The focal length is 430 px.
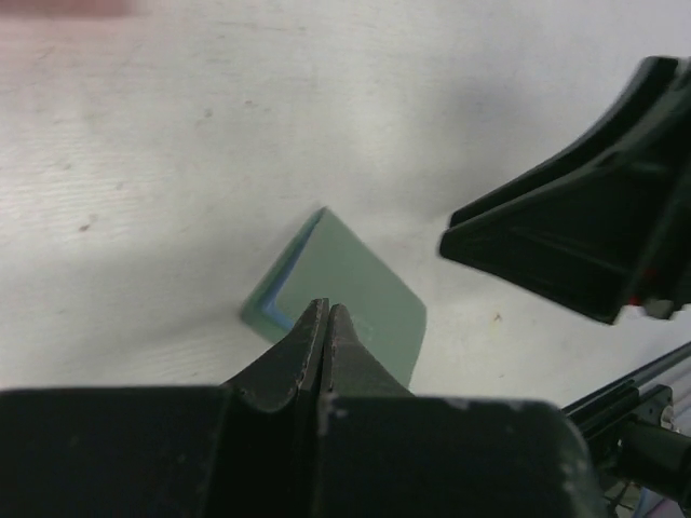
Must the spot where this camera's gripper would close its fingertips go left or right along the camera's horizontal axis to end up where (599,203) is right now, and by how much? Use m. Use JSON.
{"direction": "right", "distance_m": 0.107}

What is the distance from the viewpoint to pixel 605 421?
16.53 inches

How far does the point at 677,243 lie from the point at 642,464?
355 millimetres

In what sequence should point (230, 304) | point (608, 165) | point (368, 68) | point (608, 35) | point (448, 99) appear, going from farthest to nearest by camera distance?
point (608, 35) → point (448, 99) → point (368, 68) → point (230, 304) → point (608, 165)

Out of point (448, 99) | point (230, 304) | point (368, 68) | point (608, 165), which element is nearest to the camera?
point (608, 165)

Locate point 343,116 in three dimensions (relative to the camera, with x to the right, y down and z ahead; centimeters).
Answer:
(0.0, -9.2, 26.5)

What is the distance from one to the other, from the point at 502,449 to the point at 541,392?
0.398m

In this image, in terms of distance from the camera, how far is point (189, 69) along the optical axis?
8.63 inches

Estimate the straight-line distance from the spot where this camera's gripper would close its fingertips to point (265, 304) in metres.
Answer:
0.100

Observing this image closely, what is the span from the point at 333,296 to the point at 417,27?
0.192 m

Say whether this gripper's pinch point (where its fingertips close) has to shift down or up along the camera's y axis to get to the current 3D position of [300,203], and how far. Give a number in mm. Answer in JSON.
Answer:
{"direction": "up", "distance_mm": 53}

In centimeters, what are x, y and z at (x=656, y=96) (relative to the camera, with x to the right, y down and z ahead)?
(13.1, -7.0, 17.5)

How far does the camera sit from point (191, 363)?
0.228m

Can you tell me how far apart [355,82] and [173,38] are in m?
0.108

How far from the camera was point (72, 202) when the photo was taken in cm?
19.8

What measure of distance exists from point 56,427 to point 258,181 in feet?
0.719

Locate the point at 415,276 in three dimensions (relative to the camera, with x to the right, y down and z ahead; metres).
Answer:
(0.051, 0.009, 0.300)

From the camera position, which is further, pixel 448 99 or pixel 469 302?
pixel 469 302

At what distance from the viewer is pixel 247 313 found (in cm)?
24.2

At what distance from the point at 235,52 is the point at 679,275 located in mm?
234

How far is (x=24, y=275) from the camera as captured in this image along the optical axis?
0.623ft

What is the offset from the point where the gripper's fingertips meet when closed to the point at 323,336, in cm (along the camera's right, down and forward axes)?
(0.0, 0.1, -4.0)

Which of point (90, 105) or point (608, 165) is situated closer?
point (608, 165)

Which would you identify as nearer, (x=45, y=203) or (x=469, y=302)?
(x=45, y=203)

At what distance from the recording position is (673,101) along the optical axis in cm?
15.2

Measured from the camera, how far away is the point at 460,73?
30.9 centimetres

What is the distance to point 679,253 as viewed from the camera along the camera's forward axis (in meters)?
0.163
